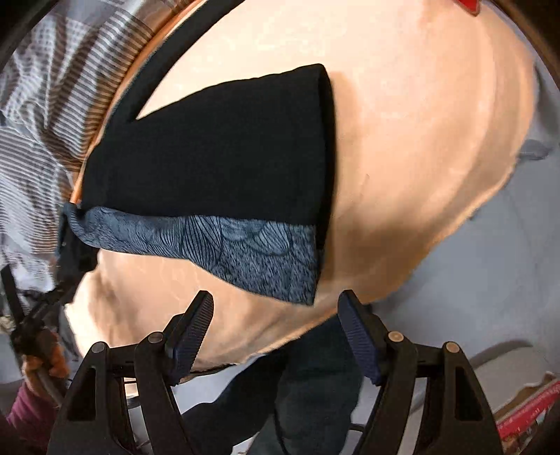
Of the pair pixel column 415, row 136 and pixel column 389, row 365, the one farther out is pixel column 415, row 136.
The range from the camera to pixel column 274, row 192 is 15 centimeters.
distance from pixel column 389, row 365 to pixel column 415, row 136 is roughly 15 centimeters
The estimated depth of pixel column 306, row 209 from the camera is 14 centimeters.
